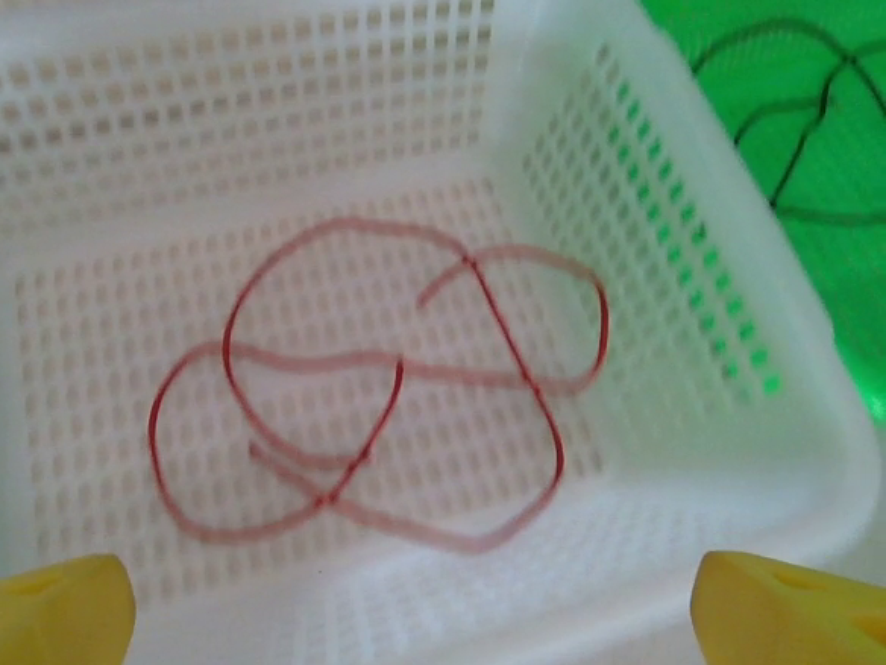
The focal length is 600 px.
Q1. Out of the white basket at <116, 158> and the green plastic basket at <766, 52>, which is closer to the end effector?
A1. It's the white basket that's closer.

